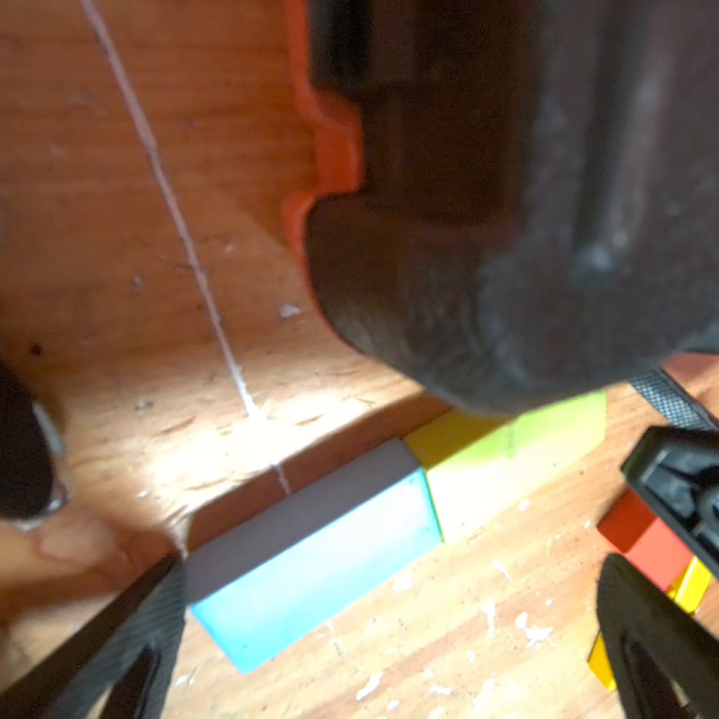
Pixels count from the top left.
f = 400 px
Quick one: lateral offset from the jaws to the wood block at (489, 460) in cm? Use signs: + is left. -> -2.7
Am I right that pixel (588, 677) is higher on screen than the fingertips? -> no
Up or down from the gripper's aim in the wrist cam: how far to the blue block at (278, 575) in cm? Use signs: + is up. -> 0.5
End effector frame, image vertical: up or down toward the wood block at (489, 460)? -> up
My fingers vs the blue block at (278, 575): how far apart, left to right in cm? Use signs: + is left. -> 2.5
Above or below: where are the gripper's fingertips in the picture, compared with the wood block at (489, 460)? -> below
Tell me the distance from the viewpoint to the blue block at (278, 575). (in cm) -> 9.0
